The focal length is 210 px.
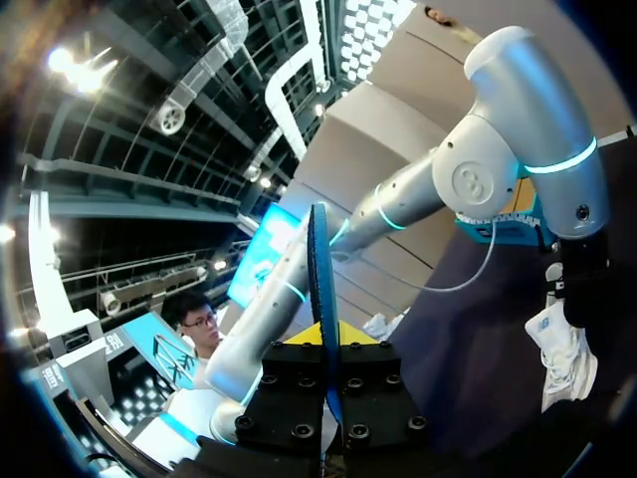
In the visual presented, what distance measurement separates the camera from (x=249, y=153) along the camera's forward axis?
7664 mm

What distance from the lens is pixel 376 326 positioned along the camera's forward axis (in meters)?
2.009

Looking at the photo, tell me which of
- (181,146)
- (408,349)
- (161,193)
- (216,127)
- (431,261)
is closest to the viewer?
(408,349)

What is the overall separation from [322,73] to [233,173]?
5.596 meters

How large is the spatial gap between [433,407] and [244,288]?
5.924 ft

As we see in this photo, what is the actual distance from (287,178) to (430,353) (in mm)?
9589

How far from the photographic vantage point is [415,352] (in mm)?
663

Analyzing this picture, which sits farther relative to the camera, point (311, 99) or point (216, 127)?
point (311, 99)

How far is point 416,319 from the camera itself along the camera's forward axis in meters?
0.803

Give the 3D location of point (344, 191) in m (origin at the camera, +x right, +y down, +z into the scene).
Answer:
(0.114, -0.485, 1.866)

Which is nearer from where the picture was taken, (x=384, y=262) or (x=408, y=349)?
(x=408, y=349)

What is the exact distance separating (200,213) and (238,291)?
6587 mm

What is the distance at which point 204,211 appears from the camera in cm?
703.7

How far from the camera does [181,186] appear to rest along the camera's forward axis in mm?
5769

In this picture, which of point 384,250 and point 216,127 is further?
point 216,127

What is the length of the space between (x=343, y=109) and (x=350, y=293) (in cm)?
177.5

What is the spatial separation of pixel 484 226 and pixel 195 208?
336.30 inches

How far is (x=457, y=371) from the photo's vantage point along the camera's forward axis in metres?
0.424

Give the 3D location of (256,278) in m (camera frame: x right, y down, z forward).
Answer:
(-0.689, 0.301, 1.798)

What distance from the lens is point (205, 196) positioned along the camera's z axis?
7158 millimetres

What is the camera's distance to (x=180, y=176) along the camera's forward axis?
5.587 metres

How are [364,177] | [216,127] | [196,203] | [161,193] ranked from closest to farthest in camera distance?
[364,177] < [161,193] < [216,127] < [196,203]

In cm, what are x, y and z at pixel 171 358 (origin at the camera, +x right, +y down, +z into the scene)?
(-135.1, 95.0, 118.0)
